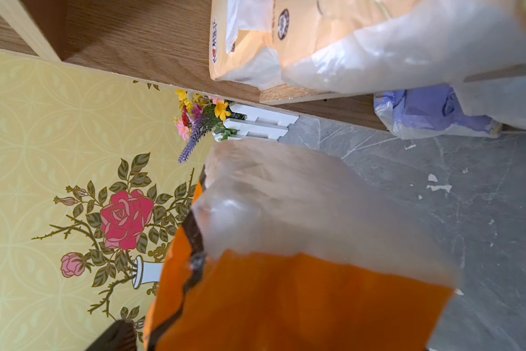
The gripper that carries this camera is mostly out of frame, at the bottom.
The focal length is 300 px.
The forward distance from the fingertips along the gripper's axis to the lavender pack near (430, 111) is 16.5 centimeters.
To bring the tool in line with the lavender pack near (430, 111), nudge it right.
